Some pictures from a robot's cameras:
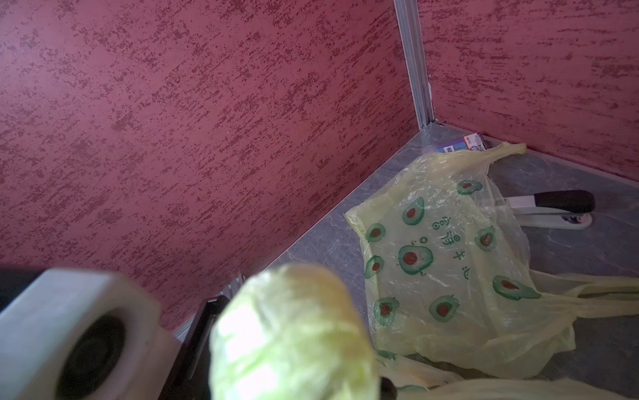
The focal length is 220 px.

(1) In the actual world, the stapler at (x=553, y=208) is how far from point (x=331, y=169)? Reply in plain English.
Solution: Straight line: 17.8 in.
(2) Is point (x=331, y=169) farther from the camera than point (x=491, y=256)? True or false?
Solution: true
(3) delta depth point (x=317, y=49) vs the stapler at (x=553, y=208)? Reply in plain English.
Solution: Close to 4.9 in.
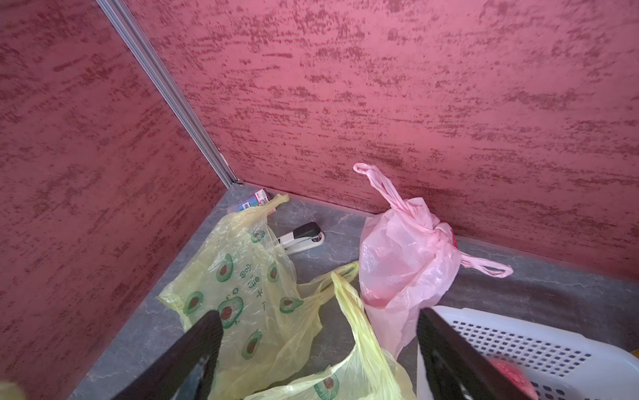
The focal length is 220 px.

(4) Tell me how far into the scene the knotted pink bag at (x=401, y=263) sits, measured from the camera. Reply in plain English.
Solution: I'd say 15.1 in.
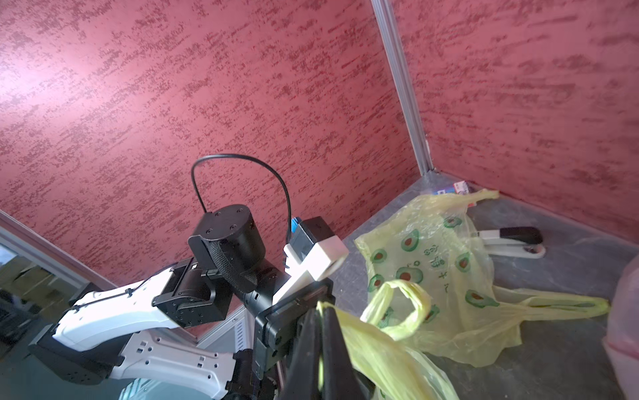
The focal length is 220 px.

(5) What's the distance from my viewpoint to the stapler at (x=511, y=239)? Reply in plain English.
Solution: Approximately 18.6 in.
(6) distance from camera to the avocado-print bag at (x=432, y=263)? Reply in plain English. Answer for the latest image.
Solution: Approximately 21.9 in.
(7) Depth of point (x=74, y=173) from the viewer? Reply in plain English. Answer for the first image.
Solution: Around 15.8 in.
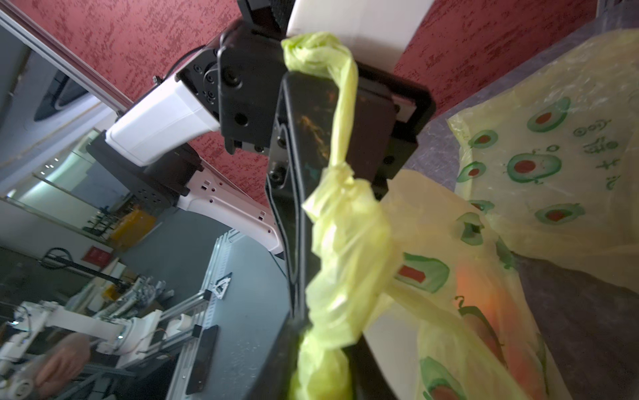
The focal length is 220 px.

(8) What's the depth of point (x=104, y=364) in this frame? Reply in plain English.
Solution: Maybe 29.1 in.
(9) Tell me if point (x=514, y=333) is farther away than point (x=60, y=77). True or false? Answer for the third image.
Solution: false
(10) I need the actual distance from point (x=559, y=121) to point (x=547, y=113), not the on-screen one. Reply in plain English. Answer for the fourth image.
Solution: Around 1.0 in.
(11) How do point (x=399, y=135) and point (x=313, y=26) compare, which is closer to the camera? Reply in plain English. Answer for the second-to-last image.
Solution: Closer: point (x=313, y=26)
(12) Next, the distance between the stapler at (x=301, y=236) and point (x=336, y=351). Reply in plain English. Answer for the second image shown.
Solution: Roughly 9.3 in.
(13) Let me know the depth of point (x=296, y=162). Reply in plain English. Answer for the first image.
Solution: 23.2 in.
